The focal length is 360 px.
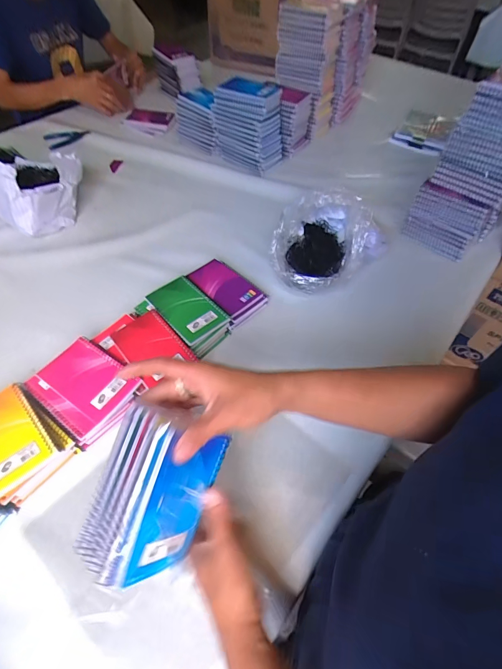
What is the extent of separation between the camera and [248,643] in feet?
0.94

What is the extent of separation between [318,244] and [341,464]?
38.8 cm

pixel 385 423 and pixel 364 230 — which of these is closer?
pixel 385 423

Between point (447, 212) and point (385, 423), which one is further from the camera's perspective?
point (447, 212)

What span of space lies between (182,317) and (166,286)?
81 mm

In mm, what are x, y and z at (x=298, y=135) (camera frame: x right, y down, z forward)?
(123, -514, 918)

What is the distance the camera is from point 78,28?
45.74 inches

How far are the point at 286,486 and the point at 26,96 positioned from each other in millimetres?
1270

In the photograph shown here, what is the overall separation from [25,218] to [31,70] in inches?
32.22

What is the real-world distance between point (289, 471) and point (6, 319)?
51.9 centimetres

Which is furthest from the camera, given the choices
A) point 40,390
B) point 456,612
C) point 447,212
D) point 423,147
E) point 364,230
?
point 423,147

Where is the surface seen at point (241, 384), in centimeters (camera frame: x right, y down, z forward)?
(-0.8, 4.3, 31.1)

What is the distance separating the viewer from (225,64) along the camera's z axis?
138.6 centimetres

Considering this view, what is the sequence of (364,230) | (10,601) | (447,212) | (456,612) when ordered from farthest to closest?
(447,212), (364,230), (10,601), (456,612)

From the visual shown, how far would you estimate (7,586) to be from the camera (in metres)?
0.38

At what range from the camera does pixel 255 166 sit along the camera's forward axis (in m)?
0.88

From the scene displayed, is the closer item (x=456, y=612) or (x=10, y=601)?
(x=456, y=612)

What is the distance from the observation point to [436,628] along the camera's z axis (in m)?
0.18

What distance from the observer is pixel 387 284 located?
0.73m

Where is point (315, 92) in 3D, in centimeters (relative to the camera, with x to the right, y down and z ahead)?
(15.6, -58.5, 85.8)

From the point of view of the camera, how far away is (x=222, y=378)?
12.35 inches

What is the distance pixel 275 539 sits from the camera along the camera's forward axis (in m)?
0.43

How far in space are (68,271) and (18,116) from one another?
91.6 centimetres
